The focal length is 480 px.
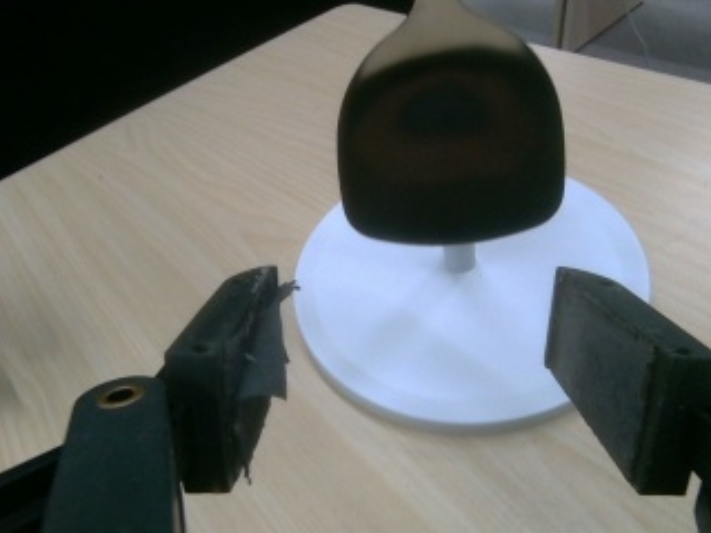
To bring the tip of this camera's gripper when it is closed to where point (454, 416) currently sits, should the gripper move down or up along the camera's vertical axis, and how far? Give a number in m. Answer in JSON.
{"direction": "down", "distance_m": 0.066}

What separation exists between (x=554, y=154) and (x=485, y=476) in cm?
14.8

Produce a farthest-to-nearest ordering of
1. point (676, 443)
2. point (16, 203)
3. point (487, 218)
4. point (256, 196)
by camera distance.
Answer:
point (16, 203) → point (256, 196) → point (487, 218) → point (676, 443)

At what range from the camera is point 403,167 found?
0.161 metres

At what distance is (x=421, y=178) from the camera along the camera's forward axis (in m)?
0.163

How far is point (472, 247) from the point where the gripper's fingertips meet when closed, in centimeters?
18.7

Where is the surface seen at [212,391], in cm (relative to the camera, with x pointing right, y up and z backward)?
(-2.0, -1.8, -6.9)

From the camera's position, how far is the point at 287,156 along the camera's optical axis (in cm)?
42.0

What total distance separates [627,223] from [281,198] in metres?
0.245

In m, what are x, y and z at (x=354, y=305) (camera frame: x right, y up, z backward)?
(-0.001, -0.023, -0.288)

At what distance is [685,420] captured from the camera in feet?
0.221

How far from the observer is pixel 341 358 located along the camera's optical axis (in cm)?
26.4

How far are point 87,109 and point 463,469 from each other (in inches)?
30.74

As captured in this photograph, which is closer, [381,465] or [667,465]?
[667,465]

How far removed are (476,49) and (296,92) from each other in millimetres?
382

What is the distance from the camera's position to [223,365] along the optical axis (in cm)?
7.0

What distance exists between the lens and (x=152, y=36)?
2.500ft

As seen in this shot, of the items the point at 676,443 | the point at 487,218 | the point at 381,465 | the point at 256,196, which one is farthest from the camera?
the point at 256,196

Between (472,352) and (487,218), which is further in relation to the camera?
(472,352)

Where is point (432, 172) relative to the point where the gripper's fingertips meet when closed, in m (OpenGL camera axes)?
(0.013, 0.038, -0.049)

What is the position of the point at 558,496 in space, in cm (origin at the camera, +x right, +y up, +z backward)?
(8.9, -10.1, -20.9)

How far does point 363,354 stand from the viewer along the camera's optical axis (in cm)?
26.4

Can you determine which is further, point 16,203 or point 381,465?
point 16,203

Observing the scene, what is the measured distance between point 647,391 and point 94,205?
45.1 centimetres

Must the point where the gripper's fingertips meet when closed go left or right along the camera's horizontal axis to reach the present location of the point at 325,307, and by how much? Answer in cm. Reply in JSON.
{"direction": "left", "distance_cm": 3.0}

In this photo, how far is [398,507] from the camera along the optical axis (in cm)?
21.9

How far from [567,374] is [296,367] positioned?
0.203m
